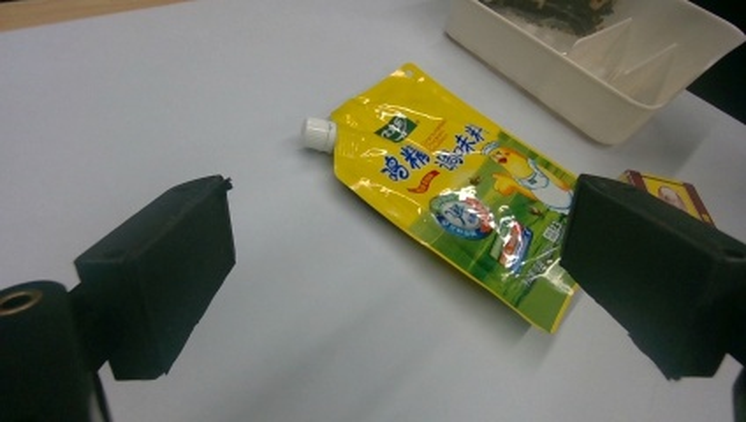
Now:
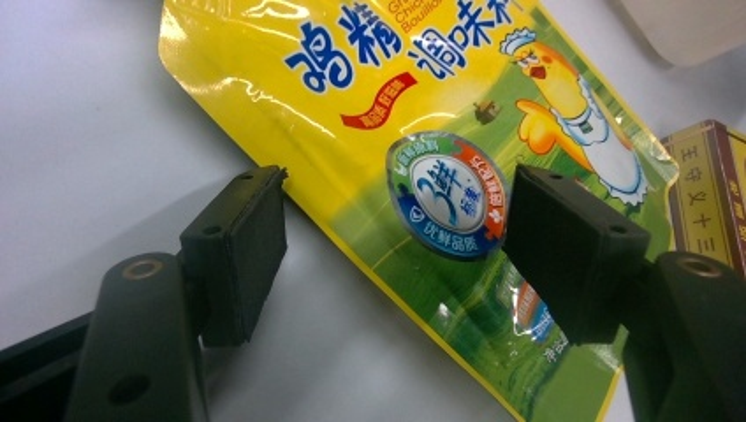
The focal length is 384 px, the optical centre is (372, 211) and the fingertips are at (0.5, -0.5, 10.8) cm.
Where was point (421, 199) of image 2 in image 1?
[447, 217]
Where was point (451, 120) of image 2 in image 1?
[458, 186]
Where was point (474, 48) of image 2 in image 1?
[466, 154]
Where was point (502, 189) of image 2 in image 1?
[487, 212]
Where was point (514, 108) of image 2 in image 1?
[490, 177]
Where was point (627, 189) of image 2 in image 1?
[562, 206]
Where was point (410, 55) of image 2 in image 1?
[435, 162]
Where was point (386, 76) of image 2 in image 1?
[424, 172]
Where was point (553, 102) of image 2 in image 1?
[512, 172]
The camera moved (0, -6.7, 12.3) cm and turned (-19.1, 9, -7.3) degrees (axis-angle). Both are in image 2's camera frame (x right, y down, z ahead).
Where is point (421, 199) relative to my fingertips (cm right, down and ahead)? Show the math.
Match in image 1: (447, 217)
Lens distortion: small
With the camera's turn undone = (447, 217) rotated by (19.1, -9, 7.3) degrees = (394, 92)
Disparity in y = 92 - 199 = -107 px
Pixels from centre = 92 - 211 = -119 px
Depth = (focal length * move down - pixels from centre * move ahead) / disparity = (384 * (-6.7) - (-119) * 12.3) / (-107) = (-2572.8 - (-1463.7)) / (-107) = -1109.1 / (-107) = 10.4 cm
Right of the camera = (x - centre x) * depth / focal length = (421 - 372) * 10.4 / 384 = 1.3 cm
Down from the camera = (y - centre y) * depth / focal length = (199 - 211) * 10.4 / 384 = -0.3 cm
Offset = (right, down, depth) - fingertips = (1.3, -0.3, 10.4) - (0.5, -0.5, 10.8) = (0.8, 0.2, -0.4) cm
Between the fingers? yes
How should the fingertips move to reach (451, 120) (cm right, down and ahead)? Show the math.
Match in image 1: (458, 186)
Lens distortion: small
With the camera's turn undone = (458, 186) rotated by (19.1, -9, 7.3) degrees = (411, 60)
Disparity in y = 60 - 120 = -60 px
Pixels from centre = 60 - 211 = -151 px
Depth = (focal length * move down - pixels from centre * move ahead) / disparity = (384 * (-6.7) - (-151) * 12.3) / (-60) = (-2572.8 - (-1857.3)) / (-60) = -715.5 / (-60) = 11.9 cm
Right of the camera = (x - centre x) * depth / focal length = (451 - 372) * 11.9 / 384 = 2.4 cm
Down from the camera = (y - centre y) * depth / focal length = (120 - 211) * 11.9 / 384 = -2.8 cm
Offset = (right, down, depth) - fingertips = (2.4, -2.8, 11.9) - (0.5, -0.5, 10.8) = (1.9, -2.3, 1.1) cm
Between the fingers? no
